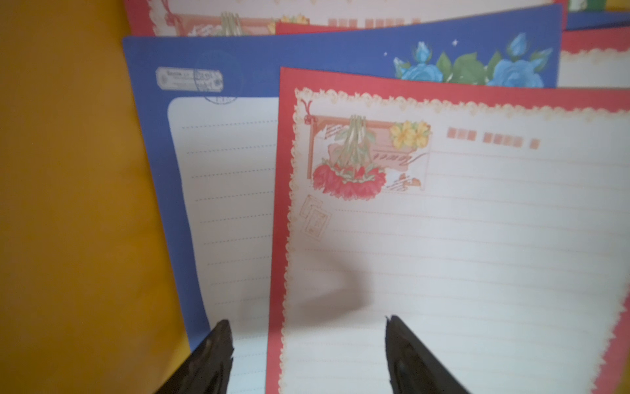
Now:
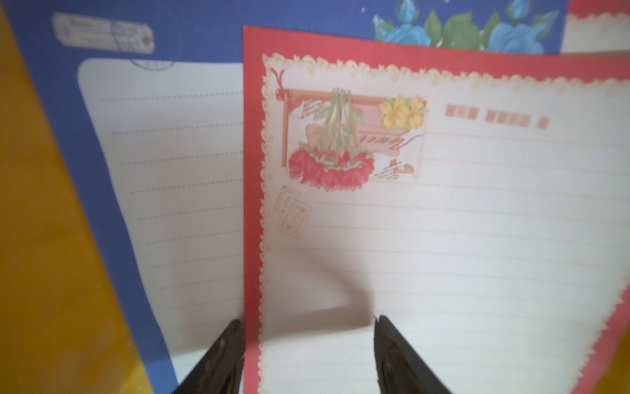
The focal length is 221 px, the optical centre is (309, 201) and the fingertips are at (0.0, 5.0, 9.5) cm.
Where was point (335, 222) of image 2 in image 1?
[351, 227]
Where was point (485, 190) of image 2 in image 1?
[487, 201]
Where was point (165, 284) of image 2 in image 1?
[216, 280]
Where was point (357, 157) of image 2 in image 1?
[371, 171]
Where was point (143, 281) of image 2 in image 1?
[198, 277]
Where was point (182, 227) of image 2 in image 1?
[232, 230]
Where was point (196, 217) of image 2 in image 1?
[242, 222]
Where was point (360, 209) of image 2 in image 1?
[374, 216]
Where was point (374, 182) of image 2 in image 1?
[386, 193]
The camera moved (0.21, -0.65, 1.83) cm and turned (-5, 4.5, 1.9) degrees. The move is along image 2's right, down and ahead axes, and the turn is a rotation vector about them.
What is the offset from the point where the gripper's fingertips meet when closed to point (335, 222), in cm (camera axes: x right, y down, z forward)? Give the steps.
Match in image 1: (351, 227)
Lens distortion: small
Without the rotation = (351, 227) rotated by (5, -4.5, -1.9) degrees = (334, 206)
Parallax in y = 206 − 222 = -16 px
Pixels from centre = 206 − 201 = 5 px
Depth = (focal length × move down − pixels from centre × move ahead) / parallax = (221 × (-0.65) − 5 × 1.83) / (-16) = (-143.65 − 9.15) / (-16) = -152.8 / (-16) = 9.6 cm
Right of the camera = (x − centre x) × depth / focal length = (335 − 309) × 9.6 / 221 = 1.1 cm
Down from the camera = (y − centre y) × depth / focal length = (222 − 201) × 9.6 / 221 = 0.9 cm
From the fingertips = (right, down, depth) − fingertips = (1.1, 0.9, 9.6) − (0.0, 5.0, 9.5) = (1.1, -4.1, 0.1) cm
Between the fingers? no
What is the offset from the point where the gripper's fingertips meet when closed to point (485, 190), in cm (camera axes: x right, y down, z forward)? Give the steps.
Match in image 1: (487, 201)
Lens distortion: small
Without the rotation = (487, 201) rotated by (5, -4.5, -1.9) degrees = (460, 177)
Parallax in x = 460 − 485 = -25 px
Pixels from centre = 460 − 309 = 151 px
Depth = (focal length × move right − pixels from centre × move ahead) / parallax = (221 × 0.21 − 151 × 1.83) / (-25) = (46.41 − 276.33) / (-25) = -229.92 / (-25) = 9.2 cm
Right of the camera = (x − centre x) × depth / focal length = (485 − 309) × 9.2 / 221 = 7.3 cm
Down from the camera = (y − centre y) × depth / focal length = (190 − 201) × 9.2 / 221 = -0.5 cm
From the fingertips = (right, down, depth) − fingertips = (7.3, -0.5, 9.2) − (0.0, 5.0, 9.5) = (7.3, -5.5, -0.3) cm
Between the fingers? no
